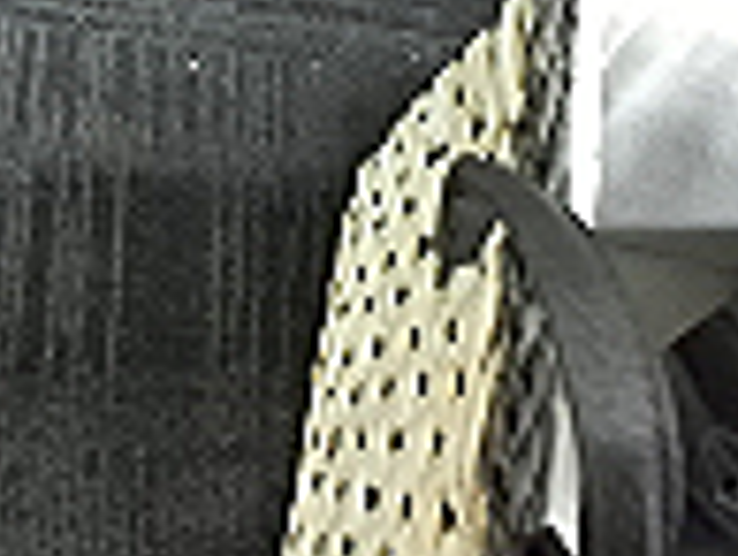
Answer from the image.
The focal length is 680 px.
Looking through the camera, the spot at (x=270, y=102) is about 0.331 m away.
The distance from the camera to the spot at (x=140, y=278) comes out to 0.297 m.
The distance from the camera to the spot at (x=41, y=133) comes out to 0.298 m.
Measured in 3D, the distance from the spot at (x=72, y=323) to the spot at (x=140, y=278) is 0.031 m.
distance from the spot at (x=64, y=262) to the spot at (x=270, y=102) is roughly 0.115 m
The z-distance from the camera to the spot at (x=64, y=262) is 0.290 m.
